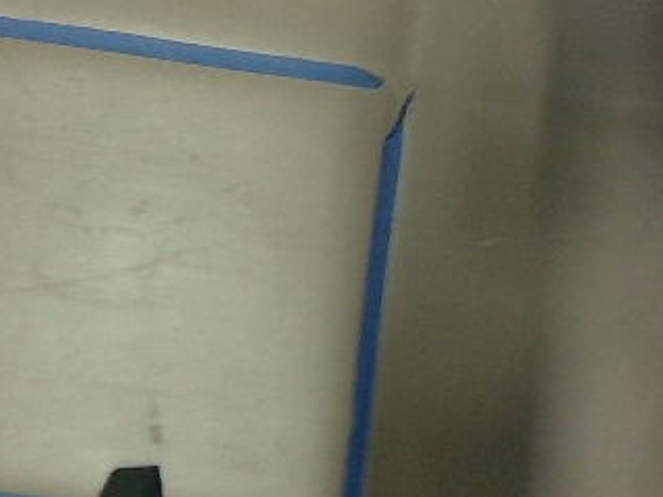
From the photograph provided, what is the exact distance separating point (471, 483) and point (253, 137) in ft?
0.664

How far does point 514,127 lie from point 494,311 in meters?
0.091

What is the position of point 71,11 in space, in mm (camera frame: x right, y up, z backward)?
(-123, 112, -451)

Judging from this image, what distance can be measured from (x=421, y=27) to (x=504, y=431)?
0.665 feet

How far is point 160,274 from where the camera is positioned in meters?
0.471

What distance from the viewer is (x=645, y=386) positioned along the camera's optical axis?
47.5cm

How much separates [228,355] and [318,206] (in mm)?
86

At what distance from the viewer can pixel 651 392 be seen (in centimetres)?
47.5

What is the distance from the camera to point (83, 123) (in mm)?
460

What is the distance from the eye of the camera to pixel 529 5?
44.7 cm

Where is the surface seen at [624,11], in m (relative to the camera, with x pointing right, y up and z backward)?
(0.140, 0.113, -0.446)

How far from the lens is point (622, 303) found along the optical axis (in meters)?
0.469

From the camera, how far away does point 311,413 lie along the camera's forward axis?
0.480 m

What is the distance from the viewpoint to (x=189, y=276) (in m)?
0.471

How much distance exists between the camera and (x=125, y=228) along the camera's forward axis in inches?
18.40

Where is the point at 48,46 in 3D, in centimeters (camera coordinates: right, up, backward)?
(-13.4, 9.6, -45.4)

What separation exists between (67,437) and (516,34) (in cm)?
29.5

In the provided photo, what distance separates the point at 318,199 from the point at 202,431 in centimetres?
12.9
